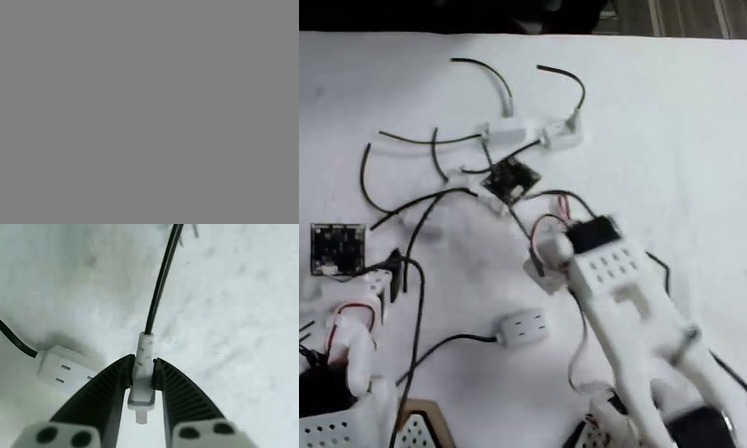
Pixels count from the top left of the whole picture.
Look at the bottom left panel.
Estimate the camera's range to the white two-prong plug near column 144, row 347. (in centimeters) ~12.4 centimeters.
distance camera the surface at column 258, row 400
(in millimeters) ~200 millimeters.
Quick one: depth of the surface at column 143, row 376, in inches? ~4.9 inches.
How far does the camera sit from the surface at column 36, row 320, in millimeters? ~172 millimeters.
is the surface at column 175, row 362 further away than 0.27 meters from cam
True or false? False.
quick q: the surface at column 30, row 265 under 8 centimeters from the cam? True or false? False.
